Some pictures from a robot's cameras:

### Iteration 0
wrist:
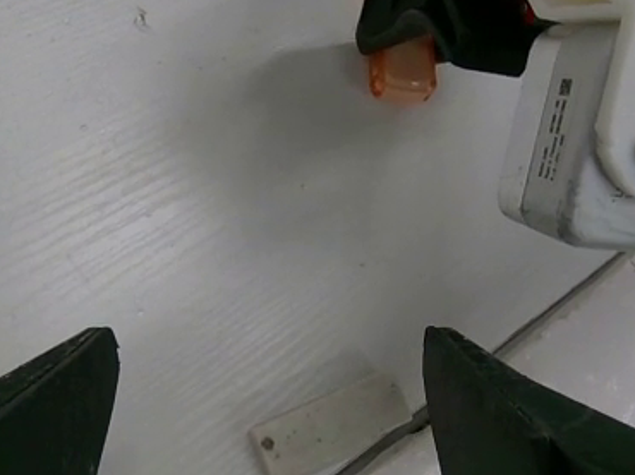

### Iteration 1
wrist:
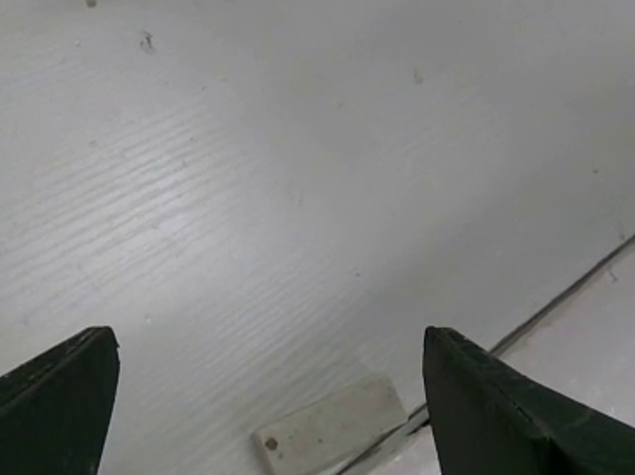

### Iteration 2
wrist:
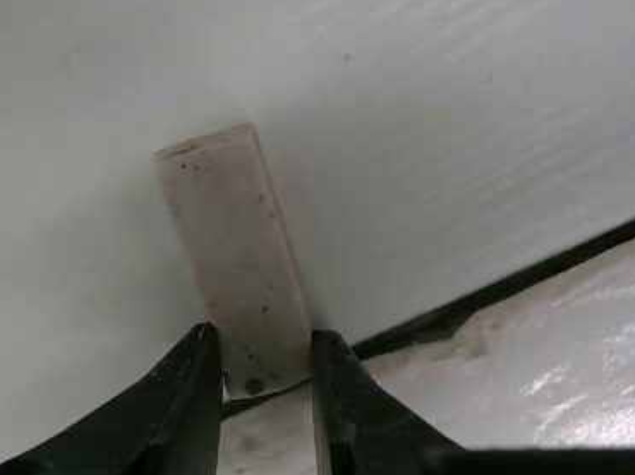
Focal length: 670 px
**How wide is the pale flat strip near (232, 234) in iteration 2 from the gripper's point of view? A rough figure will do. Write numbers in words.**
two centimetres

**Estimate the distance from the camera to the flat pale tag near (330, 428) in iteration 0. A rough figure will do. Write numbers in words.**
twenty-three centimetres

